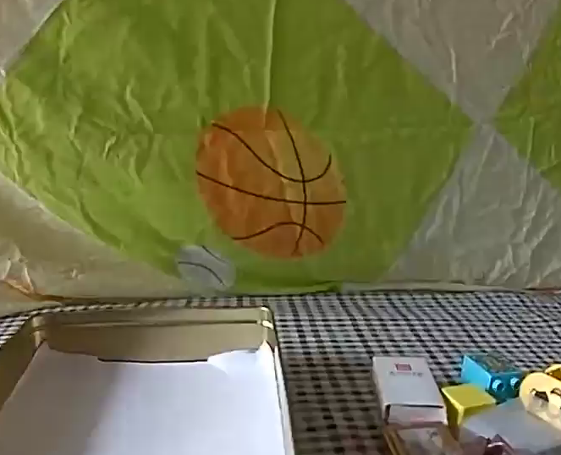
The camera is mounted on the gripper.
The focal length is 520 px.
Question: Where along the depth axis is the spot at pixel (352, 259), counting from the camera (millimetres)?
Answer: Maybe 565 millimetres.

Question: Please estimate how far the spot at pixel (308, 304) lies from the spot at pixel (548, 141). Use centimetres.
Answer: Around 36.3 centimetres.

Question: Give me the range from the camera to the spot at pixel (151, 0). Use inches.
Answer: I'd estimate 18.5 inches.

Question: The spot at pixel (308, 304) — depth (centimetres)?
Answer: Approximately 55.9 centimetres.

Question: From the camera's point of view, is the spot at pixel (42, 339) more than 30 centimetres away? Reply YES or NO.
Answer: YES.

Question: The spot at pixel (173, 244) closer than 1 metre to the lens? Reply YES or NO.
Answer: YES.

